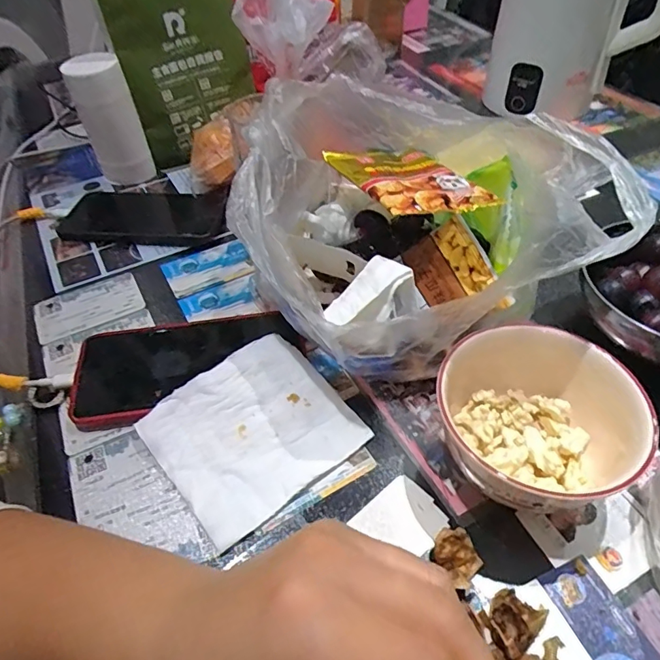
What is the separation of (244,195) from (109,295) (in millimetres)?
190

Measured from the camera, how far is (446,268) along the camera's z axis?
0.337 metres

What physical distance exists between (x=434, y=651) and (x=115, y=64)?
56.2 cm

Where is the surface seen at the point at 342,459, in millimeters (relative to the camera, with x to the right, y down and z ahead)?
(8, 85, 326)

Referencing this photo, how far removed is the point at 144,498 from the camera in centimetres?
31.3

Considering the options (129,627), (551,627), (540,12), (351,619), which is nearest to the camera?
(351,619)

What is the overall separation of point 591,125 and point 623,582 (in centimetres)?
56.3

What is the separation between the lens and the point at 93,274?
1.534 ft

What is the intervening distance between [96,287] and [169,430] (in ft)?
0.634

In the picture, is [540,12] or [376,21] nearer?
[540,12]

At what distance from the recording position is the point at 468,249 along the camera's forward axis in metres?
0.326

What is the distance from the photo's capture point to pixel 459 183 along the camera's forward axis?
0.351 metres

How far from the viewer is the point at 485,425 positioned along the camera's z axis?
1.019ft

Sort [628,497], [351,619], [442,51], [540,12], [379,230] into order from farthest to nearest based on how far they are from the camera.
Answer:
[442,51] → [540,12] → [379,230] → [628,497] → [351,619]

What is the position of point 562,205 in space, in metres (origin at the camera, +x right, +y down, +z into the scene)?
(0.123, -0.066, 0.262)

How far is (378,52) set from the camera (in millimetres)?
605

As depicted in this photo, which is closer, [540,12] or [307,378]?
[307,378]

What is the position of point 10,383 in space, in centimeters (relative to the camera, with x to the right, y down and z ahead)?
(-23.6, 3.9, 36.6)

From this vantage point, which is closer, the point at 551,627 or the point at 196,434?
the point at 551,627

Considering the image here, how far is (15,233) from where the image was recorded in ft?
1.804

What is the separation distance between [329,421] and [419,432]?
0.062m

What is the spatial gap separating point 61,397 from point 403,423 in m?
0.252

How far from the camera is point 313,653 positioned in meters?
0.128
